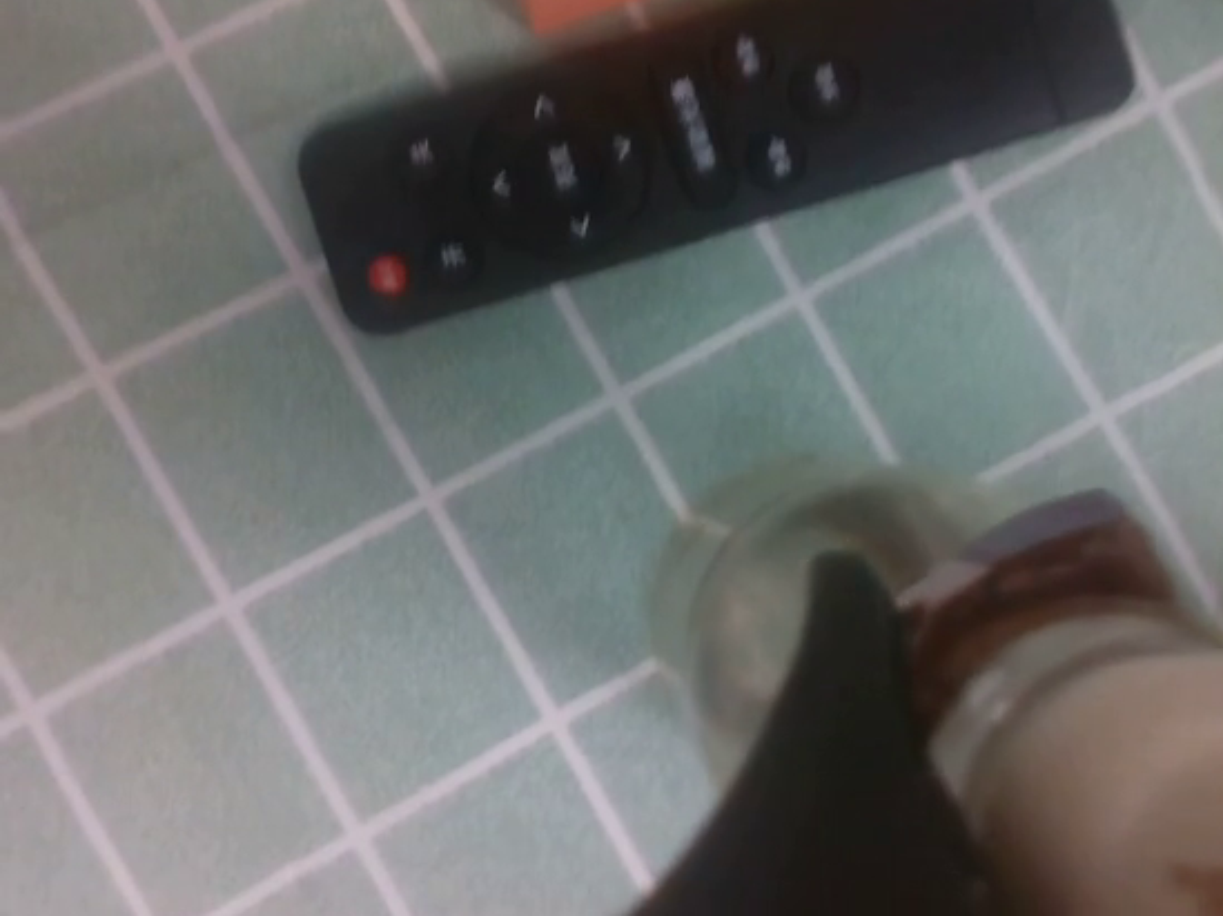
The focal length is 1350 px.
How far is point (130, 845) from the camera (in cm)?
25.0
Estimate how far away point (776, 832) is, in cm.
7.3
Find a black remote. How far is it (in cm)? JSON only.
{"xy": [477, 192], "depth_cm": 25.2}
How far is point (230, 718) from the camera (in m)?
0.253
